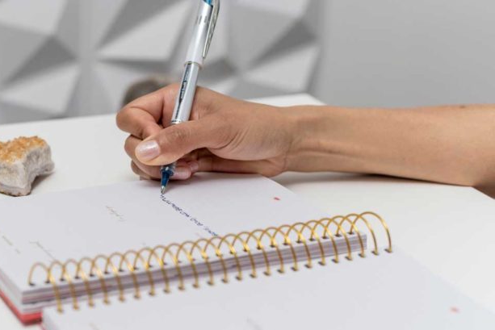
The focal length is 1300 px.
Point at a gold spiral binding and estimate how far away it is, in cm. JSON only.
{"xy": [208, 252], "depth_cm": 62.7}
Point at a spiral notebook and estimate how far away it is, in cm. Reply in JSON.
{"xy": [136, 236], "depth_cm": 65.6}
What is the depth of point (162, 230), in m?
0.66
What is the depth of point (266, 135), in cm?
75.6
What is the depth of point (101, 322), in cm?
57.3
